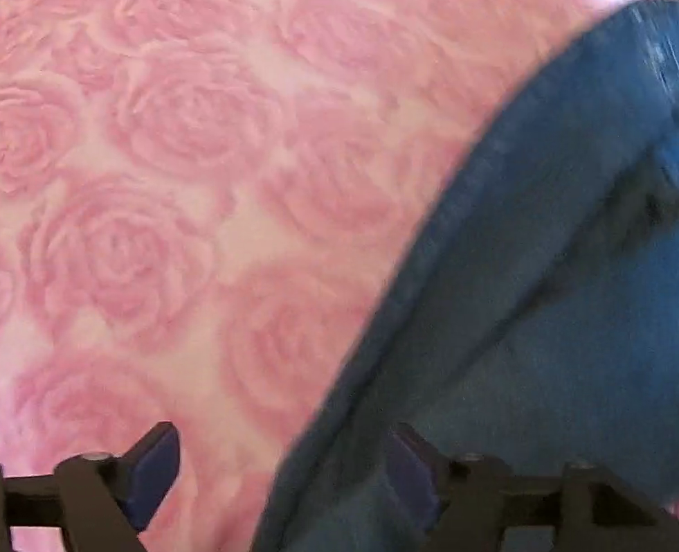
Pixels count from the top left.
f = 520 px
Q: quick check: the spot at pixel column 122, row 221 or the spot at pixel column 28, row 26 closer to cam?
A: spot at pixel column 122, row 221
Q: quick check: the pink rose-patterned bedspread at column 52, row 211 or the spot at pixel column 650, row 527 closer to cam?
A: spot at pixel column 650, row 527
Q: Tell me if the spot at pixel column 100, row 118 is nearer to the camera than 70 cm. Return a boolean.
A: true
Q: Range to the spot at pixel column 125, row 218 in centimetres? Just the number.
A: 29.3
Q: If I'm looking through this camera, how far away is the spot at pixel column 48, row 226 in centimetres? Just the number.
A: 28.4
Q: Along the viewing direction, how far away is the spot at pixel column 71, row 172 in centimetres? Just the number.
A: 30.2
